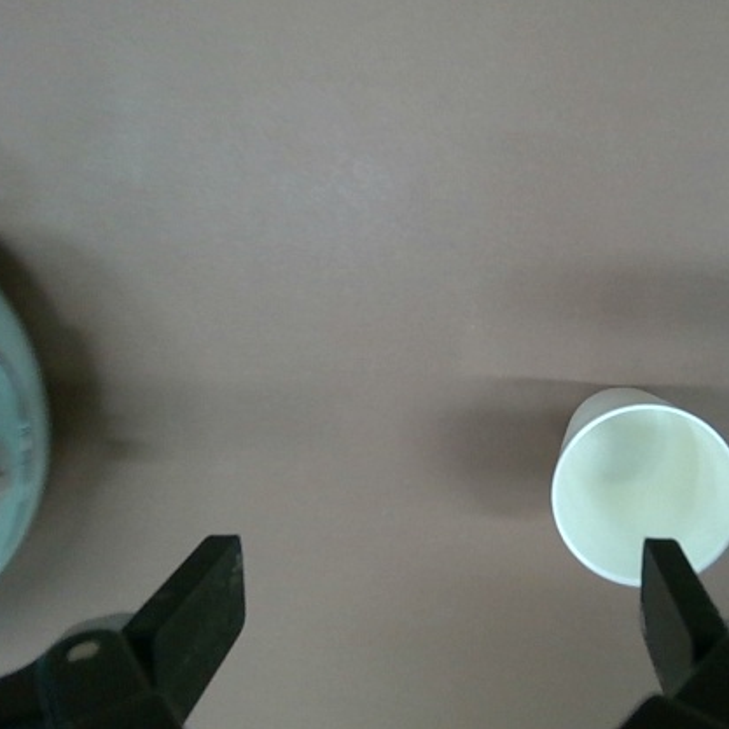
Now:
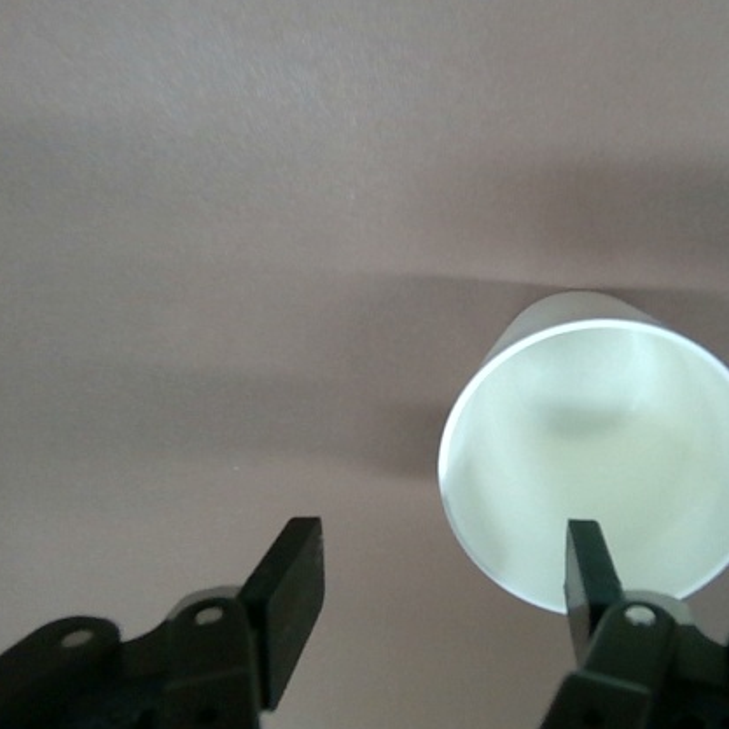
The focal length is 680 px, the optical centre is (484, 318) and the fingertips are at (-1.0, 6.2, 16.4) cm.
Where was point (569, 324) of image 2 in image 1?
[619, 409]
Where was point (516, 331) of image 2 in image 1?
[583, 417]
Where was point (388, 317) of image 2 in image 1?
[493, 410]
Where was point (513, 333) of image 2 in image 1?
[581, 418]
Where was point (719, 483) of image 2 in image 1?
[709, 518]
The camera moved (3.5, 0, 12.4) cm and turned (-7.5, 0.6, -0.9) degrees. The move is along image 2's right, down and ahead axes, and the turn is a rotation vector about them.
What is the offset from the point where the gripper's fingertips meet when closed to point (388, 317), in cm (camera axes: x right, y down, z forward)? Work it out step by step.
Same point in image 1: (493, 410)
Lens distortion: small
Corrected for the turn = (493, 410) rotated by (7.5, -0.6, 0.9) degrees = (485, 321)
Shift in x = 485 - 388 = 97 px
Pixels from centre = 485 - 484 = 1 px
Depth = (focal length * move right - pixels from centre * move ahead) / shift = (680 * 3.5 - 1 * 12.4) / 97 = (2380 - 12.4) / 97 = 2367.6 / 97 = 24.4 cm
Right of the camera = (x - centre x) * depth / focal length = (388 - 484) * 24.4 / 680 = -3.4 cm
Down from the camera = (y - centre y) * depth / focal length = (317 - 318) * 24.4 / 680 = 0.0 cm
Offset = (right, down, depth) - fingertips = (-3.4, 0.0, 24.4) - (-1.0, 6.2, 16.4) = (-2.4, -6.2, 8.0) cm
Between the fingers? no
